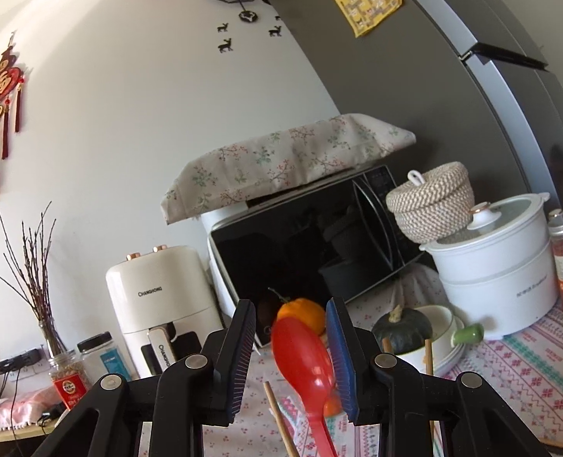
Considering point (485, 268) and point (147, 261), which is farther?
point (147, 261)

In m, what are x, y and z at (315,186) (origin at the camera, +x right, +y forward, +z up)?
(0.075, 0.615, 0.092)

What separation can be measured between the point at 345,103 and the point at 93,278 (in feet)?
3.558

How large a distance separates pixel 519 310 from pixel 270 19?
1475 mm

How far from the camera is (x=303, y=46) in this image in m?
1.063

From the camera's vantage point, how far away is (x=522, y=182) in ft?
1.602

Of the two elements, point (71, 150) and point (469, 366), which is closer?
point (469, 366)

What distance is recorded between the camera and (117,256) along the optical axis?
0.782 metres

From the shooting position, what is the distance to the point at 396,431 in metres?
0.045

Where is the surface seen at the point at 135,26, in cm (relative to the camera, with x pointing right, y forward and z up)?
(-68.8, 94.3, 93.6)

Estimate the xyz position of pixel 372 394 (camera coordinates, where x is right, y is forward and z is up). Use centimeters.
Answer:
(2.3, 6.2, -4.3)

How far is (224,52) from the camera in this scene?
1027 millimetres

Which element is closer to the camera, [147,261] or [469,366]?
[469,366]

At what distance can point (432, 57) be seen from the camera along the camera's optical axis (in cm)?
57.6

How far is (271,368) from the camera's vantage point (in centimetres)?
55.7

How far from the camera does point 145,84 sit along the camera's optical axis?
0.915m

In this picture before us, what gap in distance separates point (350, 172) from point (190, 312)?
479mm

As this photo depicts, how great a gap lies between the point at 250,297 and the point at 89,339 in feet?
1.357

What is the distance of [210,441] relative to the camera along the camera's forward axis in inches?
18.97

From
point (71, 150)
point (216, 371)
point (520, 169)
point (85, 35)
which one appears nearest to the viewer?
point (216, 371)

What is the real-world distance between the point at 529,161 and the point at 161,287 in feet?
2.846

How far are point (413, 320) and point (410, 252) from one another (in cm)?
29.8

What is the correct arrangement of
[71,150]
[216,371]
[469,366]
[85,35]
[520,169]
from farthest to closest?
[85,35], [71,150], [520,169], [469,366], [216,371]
